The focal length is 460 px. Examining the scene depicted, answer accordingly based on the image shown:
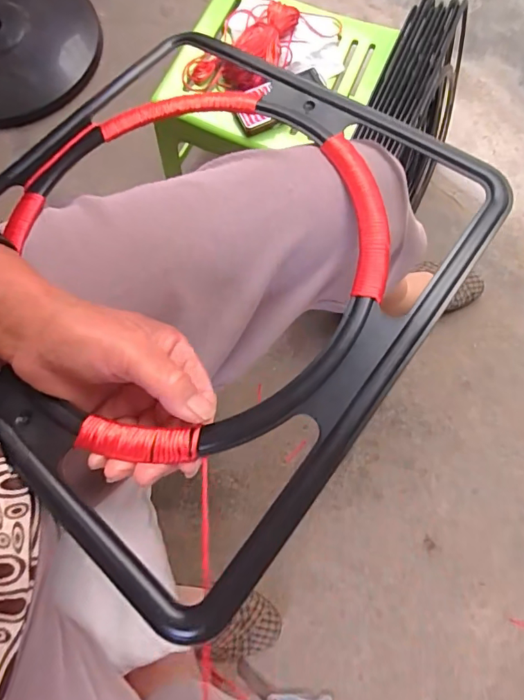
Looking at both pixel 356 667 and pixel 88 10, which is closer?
pixel 356 667

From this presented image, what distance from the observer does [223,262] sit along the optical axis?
0.306 m

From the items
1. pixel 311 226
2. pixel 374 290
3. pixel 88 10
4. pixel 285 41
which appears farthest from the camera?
pixel 88 10

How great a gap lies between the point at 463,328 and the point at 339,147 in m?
0.591

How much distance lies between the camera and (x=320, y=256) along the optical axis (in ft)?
1.018

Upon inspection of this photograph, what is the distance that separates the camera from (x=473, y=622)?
73.1 cm

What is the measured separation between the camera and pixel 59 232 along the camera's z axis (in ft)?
1.075

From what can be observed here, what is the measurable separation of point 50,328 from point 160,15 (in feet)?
3.502

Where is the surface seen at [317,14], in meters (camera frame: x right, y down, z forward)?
(0.080, -0.491, 0.597)

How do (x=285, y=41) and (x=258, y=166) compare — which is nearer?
(x=258, y=166)

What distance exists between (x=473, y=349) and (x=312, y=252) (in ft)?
1.953

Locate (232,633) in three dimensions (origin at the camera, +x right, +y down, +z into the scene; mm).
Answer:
(-34, 365, 710)

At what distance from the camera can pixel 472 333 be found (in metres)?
0.801

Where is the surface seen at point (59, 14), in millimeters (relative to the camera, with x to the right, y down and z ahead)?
(-439, -723, 918)

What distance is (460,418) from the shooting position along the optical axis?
77.7 cm

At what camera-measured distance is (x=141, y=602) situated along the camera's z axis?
26.8cm

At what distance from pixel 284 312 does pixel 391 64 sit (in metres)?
0.429

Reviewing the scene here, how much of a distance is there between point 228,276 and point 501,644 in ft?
2.354

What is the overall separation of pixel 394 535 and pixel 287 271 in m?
0.579

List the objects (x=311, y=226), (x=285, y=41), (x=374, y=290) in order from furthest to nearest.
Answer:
(x=285, y=41), (x=311, y=226), (x=374, y=290)

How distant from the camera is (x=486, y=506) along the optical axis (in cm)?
75.5

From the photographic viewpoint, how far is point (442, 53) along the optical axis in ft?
1.662

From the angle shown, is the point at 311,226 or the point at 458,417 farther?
the point at 458,417
